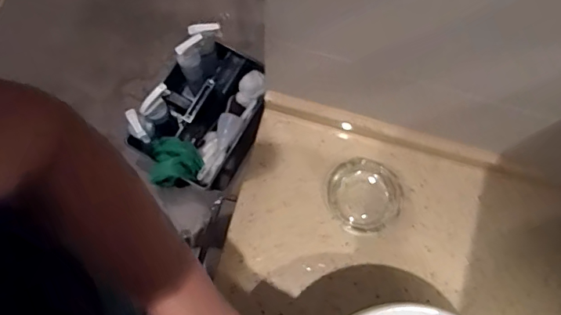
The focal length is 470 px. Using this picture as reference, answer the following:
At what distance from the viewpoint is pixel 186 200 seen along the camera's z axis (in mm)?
1368

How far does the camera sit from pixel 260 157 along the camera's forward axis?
69.9 centimetres

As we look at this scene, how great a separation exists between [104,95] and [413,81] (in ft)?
3.763

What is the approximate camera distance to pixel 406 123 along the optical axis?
63.7 centimetres

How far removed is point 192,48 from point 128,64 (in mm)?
329

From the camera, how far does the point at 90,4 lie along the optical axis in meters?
1.522

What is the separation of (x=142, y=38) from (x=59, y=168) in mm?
1267

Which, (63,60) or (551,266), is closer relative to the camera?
(551,266)

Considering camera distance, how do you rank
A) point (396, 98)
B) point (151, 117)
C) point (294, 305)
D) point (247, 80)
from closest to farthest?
point (396, 98) < point (294, 305) < point (151, 117) < point (247, 80)

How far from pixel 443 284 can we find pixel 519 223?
0.497 feet

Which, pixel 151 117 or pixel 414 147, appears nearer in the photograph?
pixel 414 147

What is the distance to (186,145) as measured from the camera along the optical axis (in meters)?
1.291

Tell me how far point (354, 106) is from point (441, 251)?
9.60 inches

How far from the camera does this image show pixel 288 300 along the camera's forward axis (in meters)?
0.659

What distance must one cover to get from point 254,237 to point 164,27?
1036 mm

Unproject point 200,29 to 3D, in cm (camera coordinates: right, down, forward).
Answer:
(-20.6, -33.3, 121.2)

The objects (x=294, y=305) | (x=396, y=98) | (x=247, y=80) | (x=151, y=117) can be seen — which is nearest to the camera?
(x=396, y=98)

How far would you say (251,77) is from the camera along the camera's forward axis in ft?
4.418

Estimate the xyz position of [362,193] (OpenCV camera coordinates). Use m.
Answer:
(0.120, 0.054, 0.687)

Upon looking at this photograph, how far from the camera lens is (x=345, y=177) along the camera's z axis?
689mm

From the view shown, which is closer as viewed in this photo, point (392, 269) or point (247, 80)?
point (392, 269)

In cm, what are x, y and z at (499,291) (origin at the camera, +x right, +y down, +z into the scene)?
(31.2, 19.0, 66.5)

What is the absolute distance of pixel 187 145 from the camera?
1.293 meters
